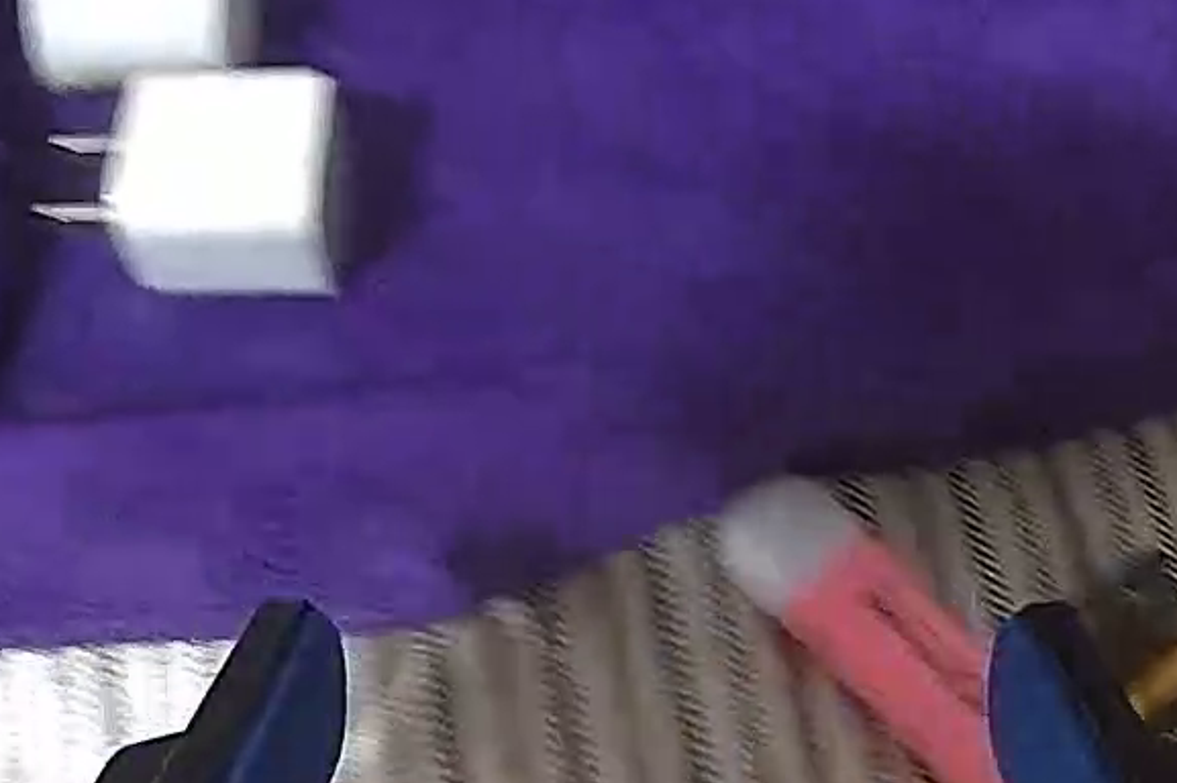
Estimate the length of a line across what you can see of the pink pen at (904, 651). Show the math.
True size: about 1.8 cm
Edge pixels: (855, 700), (950, 607)
Size in the image = sqrt((950 - 855)^2 + (700 - 607)^2) = 133 px
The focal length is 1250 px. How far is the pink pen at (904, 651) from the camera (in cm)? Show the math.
Distance = focal length * true size / size in the image = 1250 * 1.8 / 133 = 16.9 cm
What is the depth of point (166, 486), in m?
0.136
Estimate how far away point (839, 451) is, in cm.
16.6
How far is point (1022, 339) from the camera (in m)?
0.154
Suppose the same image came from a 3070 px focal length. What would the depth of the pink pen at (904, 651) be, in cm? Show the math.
Distance = focal length * true size / size in the image = 3070 * 1.8 / 133 = 41.5 cm
